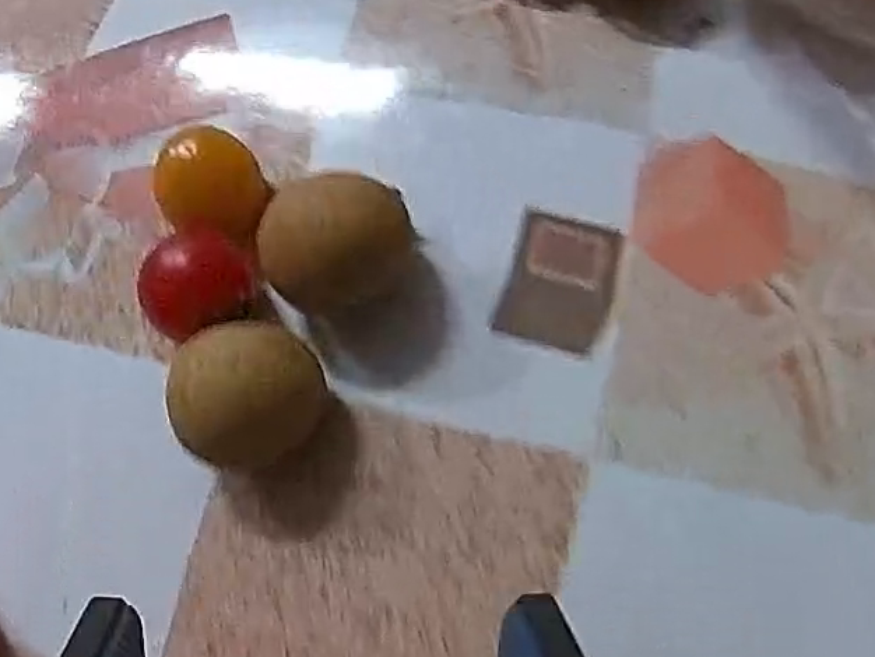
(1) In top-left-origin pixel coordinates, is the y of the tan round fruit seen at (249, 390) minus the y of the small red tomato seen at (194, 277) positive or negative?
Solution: positive
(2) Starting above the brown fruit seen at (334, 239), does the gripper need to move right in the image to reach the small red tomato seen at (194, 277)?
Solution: no
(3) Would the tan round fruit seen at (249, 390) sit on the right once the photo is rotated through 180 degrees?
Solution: yes
